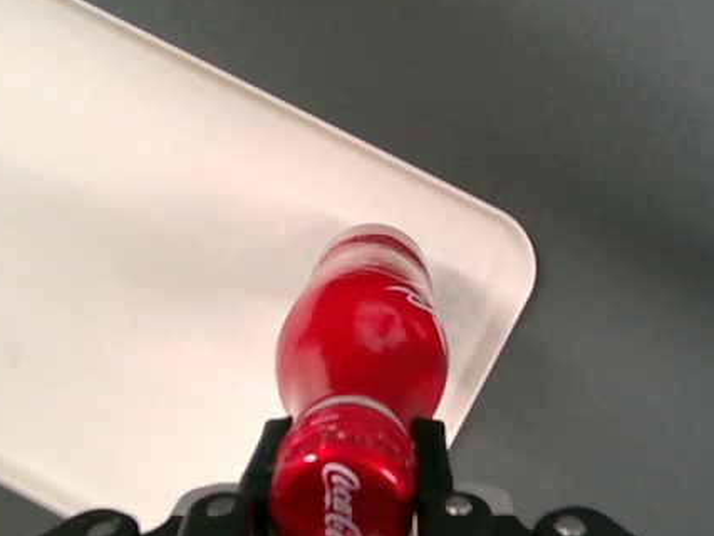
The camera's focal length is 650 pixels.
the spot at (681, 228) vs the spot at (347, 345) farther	the spot at (681, 228)
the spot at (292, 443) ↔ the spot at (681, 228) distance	289 mm
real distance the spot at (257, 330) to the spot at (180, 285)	49 mm
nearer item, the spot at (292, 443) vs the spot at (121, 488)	the spot at (292, 443)
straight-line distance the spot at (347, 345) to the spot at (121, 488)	270 mm
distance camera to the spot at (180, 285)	357 mm
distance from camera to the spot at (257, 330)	357 mm
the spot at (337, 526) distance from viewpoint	113 mm
